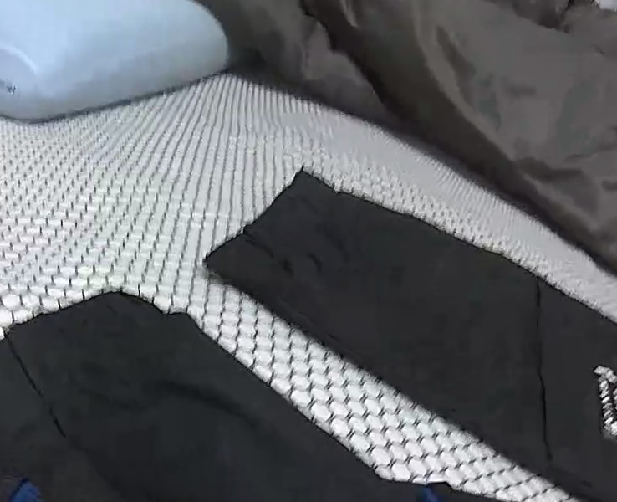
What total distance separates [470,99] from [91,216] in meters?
0.426

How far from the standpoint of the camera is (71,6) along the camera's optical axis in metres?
0.448

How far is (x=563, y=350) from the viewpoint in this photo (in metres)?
0.279

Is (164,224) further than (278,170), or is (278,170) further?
(278,170)

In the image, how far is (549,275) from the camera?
41.1 cm

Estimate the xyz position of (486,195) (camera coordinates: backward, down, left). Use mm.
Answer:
(-519, -63, -186)

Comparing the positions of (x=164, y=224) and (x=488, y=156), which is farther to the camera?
(x=488, y=156)

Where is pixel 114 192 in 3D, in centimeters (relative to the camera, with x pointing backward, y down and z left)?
(-31.3, -4.0, 12.1)

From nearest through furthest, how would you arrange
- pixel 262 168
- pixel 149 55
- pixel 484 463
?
pixel 484 463, pixel 262 168, pixel 149 55

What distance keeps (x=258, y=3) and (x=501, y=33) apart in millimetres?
298

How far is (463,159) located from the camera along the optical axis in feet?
1.863

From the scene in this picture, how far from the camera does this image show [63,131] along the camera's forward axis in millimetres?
384

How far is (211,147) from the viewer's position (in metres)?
0.414

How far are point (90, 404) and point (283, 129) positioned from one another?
38.7cm

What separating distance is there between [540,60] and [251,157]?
399 mm

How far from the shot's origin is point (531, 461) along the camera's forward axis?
0.683 feet

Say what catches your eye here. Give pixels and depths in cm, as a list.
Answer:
- crumpled grey duvet (533, 111): 53.2 cm
- light blue pillow (33, 37): 40.3 cm

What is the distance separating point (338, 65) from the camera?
2.000 feet
